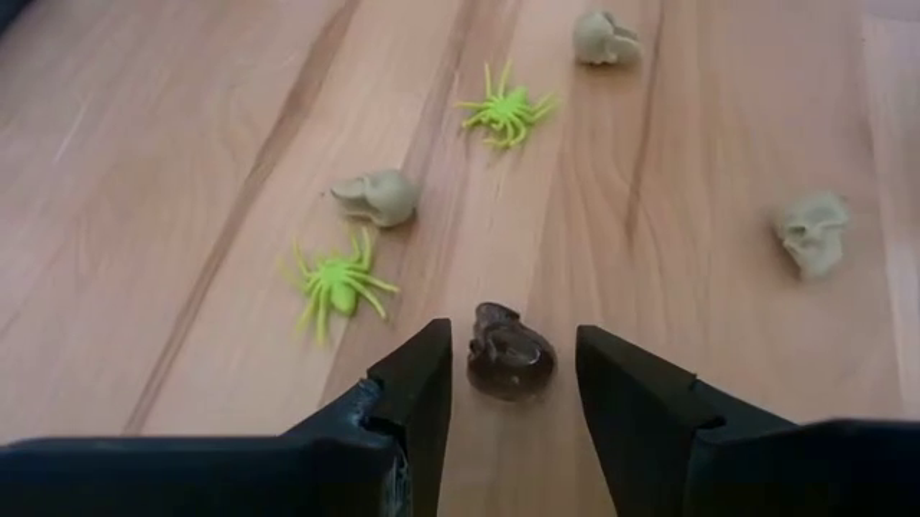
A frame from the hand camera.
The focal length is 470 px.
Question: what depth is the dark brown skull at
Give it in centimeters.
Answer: 10.9 centimeters.

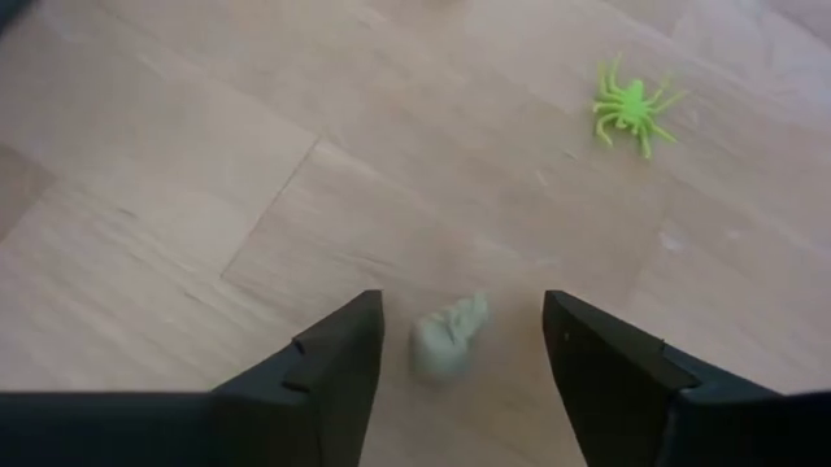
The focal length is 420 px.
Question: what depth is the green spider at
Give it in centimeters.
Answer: 13.5 centimeters.

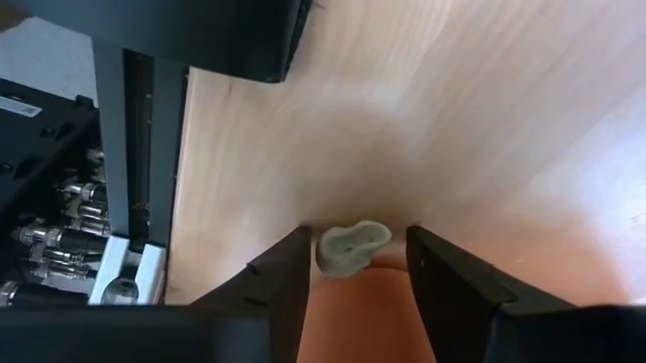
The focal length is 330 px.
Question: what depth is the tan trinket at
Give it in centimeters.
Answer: 10.4 centimeters.

